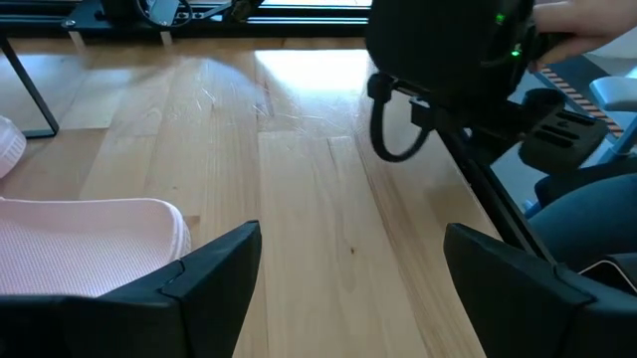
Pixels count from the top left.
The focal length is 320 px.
Q: Which is farther out, the spot at (x=152, y=184) or the spot at (x=91, y=60)?
A: The spot at (x=91, y=60).
Q: Which is farther out, the spot at (x=209, y=300) or the spot at (x=323, y=176)?
A: The spot at (x=323, y=176).
Q: Which is farther out, the spot at (x=461, y=311) or the spot at (x=62, y=191)?
A: The spot at (x=62, y=191).
Q: At what distance from the camera does the spot at (x=526, y=224) appear in cm?
A: About 26.6cm.
Q: Estimate how far the spot at (x=526, y=224) lies from the spot at (x=209, y=300) in the physical scene. Measure in cm.
A: About 27.5cm.
